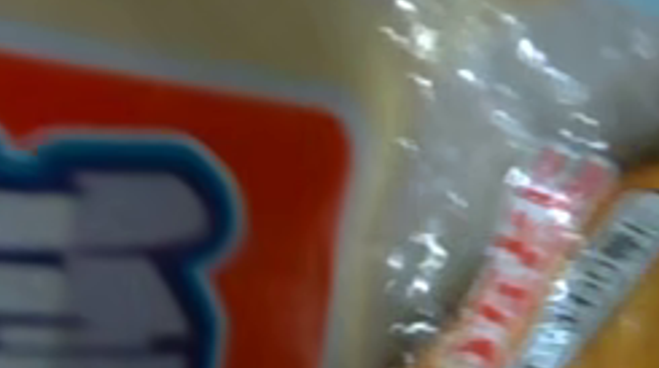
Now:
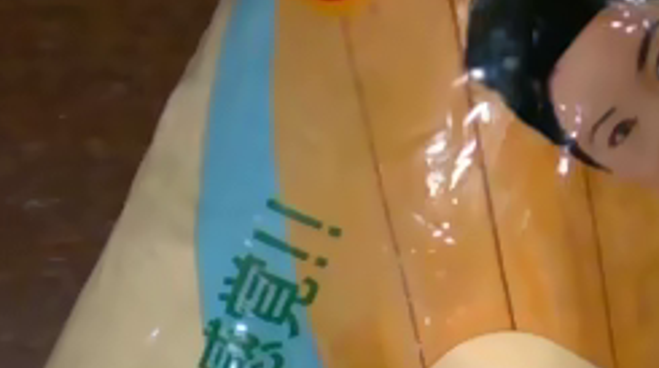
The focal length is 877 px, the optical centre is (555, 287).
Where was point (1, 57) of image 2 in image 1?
out of view
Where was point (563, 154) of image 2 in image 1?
out of view
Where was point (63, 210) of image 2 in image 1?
out of view
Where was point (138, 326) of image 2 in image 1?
out of view
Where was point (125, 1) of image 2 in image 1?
out of view
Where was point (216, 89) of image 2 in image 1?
out of view
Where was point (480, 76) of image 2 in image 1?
out of view
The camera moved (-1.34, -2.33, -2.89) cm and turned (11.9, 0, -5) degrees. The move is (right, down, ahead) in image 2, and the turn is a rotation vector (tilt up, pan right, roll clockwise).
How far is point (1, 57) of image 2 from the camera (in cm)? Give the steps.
Same point in image 1: out of view, so can't triangulate
Depth ≈ 9.7 cm
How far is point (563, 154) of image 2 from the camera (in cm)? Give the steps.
Same point in image 1: out of view, so can't triangulate
Depth ≈ 7.8 cm
